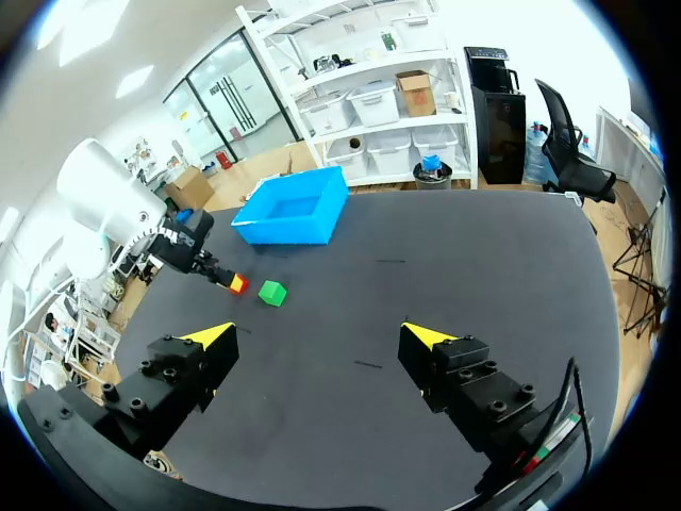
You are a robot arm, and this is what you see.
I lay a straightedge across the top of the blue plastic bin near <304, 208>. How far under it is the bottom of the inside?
around 0.070 m
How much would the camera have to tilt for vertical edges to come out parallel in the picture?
around 46°
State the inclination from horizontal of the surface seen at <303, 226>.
around 89°
